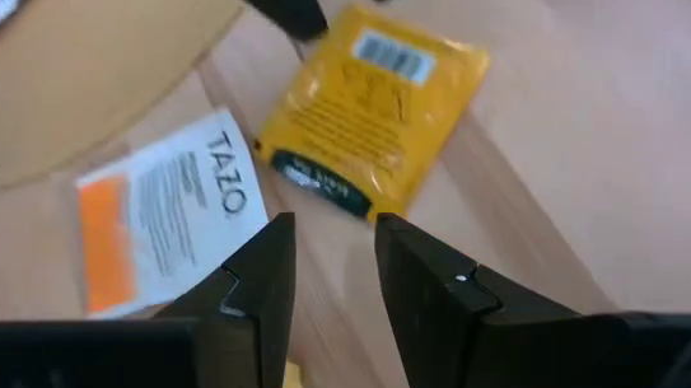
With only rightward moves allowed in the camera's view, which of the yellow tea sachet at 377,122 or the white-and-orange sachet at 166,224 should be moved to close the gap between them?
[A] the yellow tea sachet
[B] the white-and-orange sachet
B
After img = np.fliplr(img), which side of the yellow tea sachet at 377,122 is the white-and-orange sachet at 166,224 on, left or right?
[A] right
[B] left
A
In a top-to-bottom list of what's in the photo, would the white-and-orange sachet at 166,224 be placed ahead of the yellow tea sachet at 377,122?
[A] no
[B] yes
A
